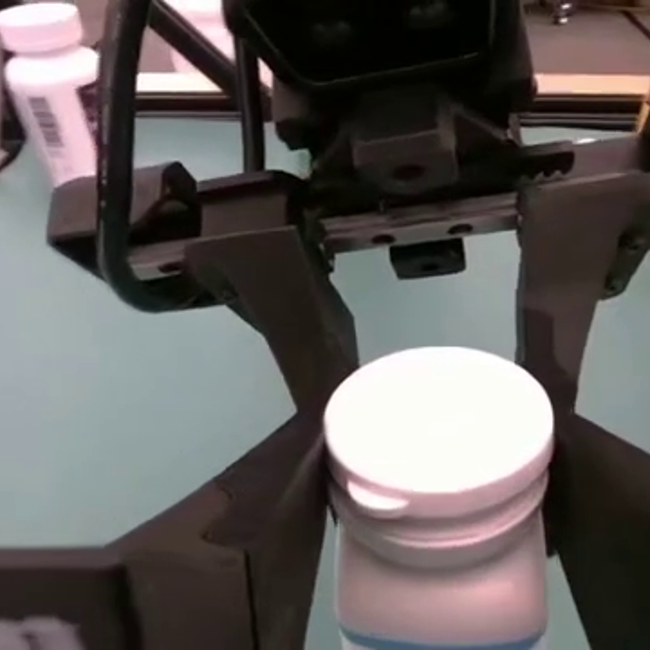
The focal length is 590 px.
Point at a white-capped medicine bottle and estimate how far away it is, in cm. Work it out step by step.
Location: (439, 416)
Opposite edges: (331, 498), (542, 498)
Apparent size = 542 − 331 = 211 px
Real size ≈ 3.2 cm
Depth = focal length × real size ÷ apparent size = 590 × 3.2 ÷ 211 = 8.9 cm
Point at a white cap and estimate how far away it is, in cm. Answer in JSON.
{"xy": [47, 35], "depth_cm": 38.1}
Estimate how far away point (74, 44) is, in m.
0.394
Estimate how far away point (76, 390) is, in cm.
30.3
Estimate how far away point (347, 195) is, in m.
0.143
